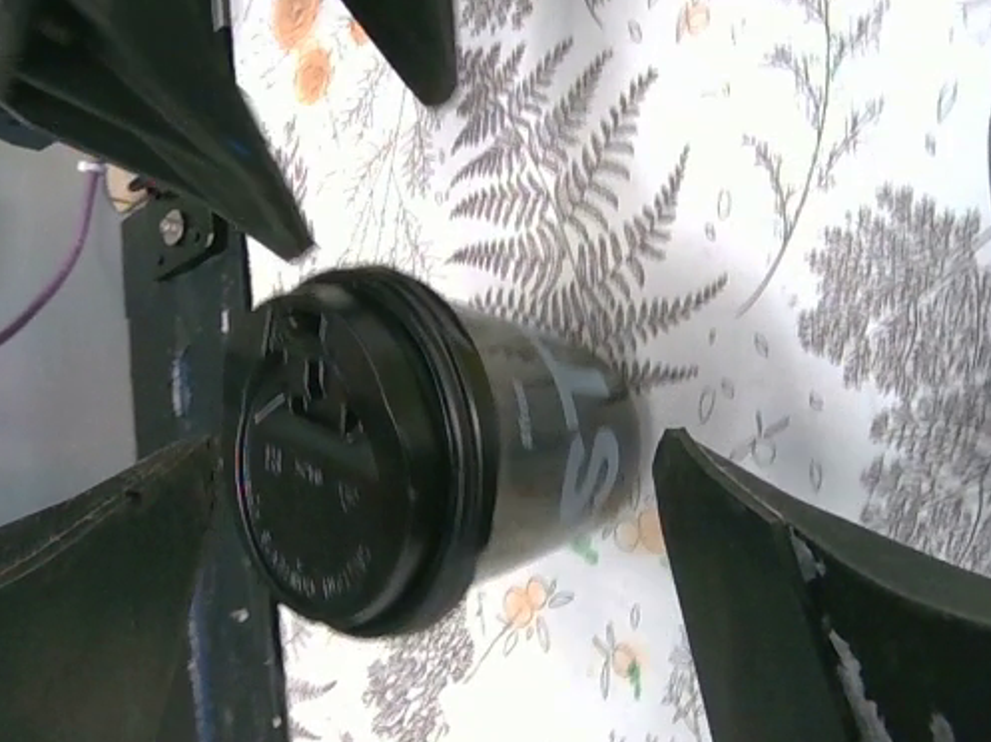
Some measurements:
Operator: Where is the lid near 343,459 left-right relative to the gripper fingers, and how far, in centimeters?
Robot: 2.1 centimeters to the left or so.
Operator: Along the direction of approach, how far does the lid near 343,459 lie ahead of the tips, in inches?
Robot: 0.5 inches more.
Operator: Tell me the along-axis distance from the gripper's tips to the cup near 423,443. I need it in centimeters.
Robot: About 0.7 centimeters, forward only.
